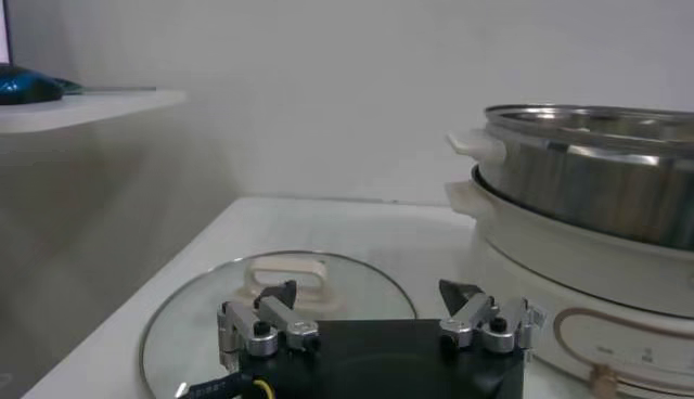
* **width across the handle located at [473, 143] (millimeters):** 54
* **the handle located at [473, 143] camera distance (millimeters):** 345
